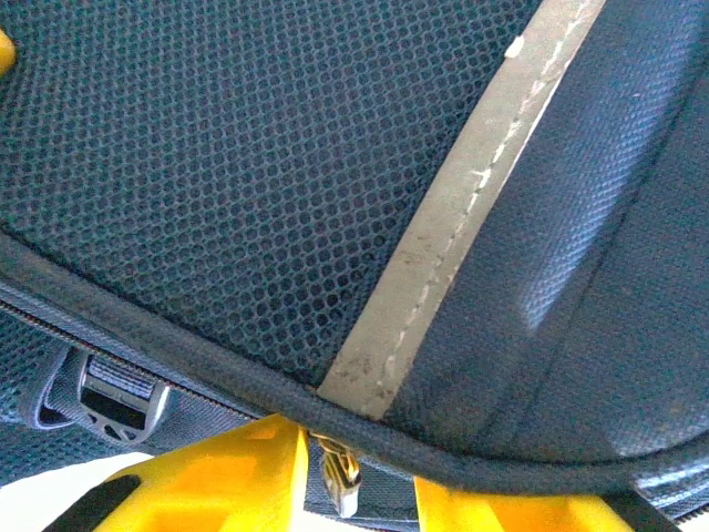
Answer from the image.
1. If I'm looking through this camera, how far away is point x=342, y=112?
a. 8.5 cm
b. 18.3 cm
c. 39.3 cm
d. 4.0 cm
a
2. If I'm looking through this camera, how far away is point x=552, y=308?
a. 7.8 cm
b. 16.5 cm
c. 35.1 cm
a
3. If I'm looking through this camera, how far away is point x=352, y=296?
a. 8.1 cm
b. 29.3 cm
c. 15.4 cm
a
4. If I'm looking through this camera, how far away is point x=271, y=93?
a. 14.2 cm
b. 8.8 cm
b
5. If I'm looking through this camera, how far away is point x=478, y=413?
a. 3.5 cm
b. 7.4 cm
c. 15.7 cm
b
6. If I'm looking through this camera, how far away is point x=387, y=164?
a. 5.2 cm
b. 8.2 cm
b
